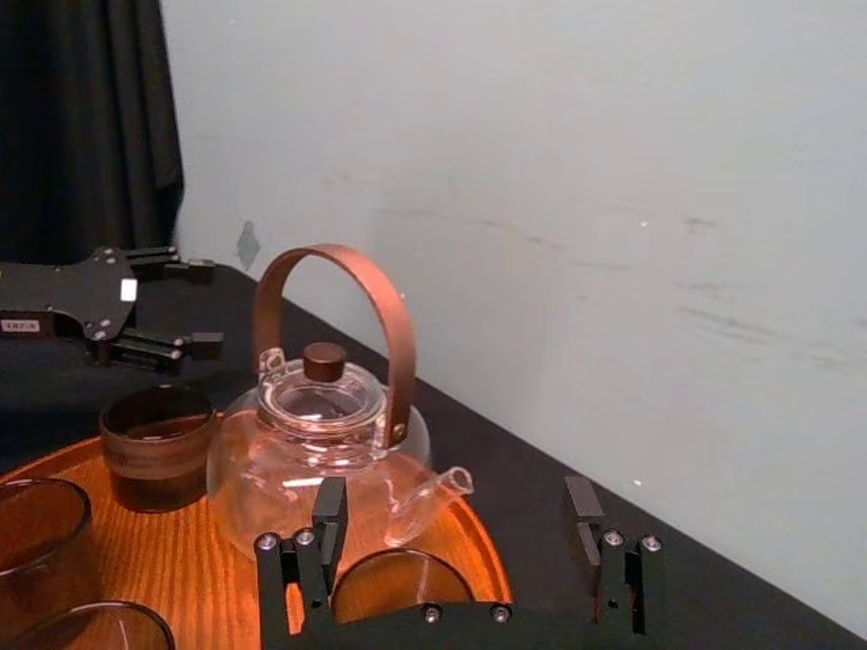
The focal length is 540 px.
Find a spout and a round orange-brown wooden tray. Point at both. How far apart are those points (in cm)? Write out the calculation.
Spout: pixel (413, 513), depth ≈ 30.2 cm
Round orange-brown wooden tray: pixel (170, 562), depth ≈ 31.2 cm
Offset in the image plane ≈ 14.8 cm
Depth offset = 31.2 - 30.2 = 1.0 cm
Total distance = √(offset in the image plane² + depth offset²) = √(14.8² + 1.0²) = 14.8 cm
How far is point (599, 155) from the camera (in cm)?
39.8
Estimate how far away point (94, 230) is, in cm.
90.9
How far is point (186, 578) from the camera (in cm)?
30.3
